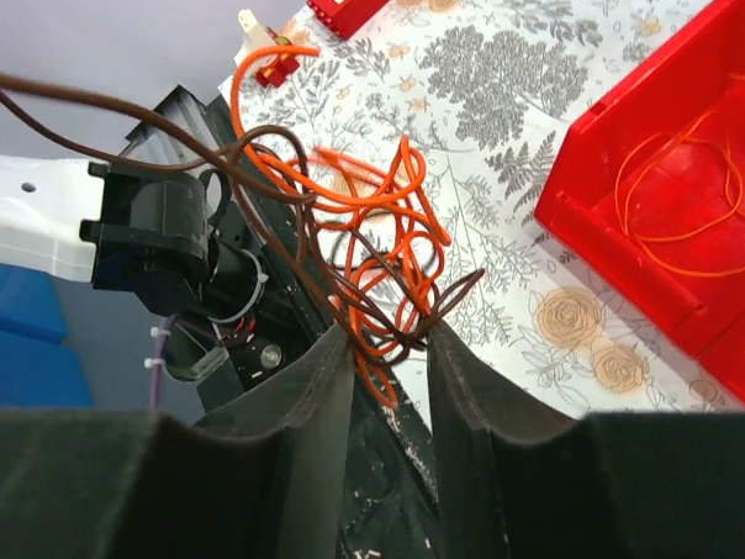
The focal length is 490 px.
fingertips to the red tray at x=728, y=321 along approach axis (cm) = 4.0
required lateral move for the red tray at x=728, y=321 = right
